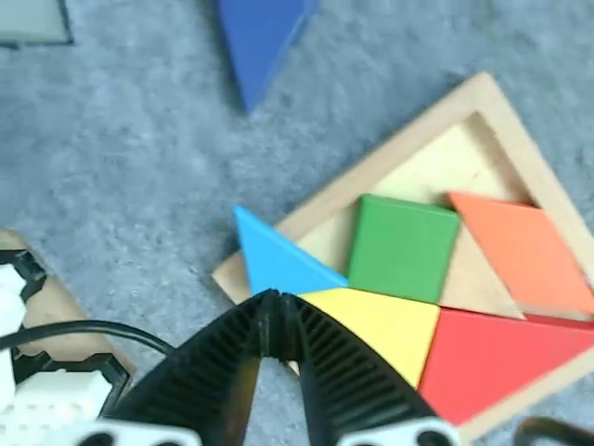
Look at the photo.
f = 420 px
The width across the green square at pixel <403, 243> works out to 35 mm.
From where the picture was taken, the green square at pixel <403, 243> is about 149 mm away.
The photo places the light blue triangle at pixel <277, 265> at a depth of 148 mm.
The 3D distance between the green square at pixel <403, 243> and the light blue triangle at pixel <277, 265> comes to 46 mm.
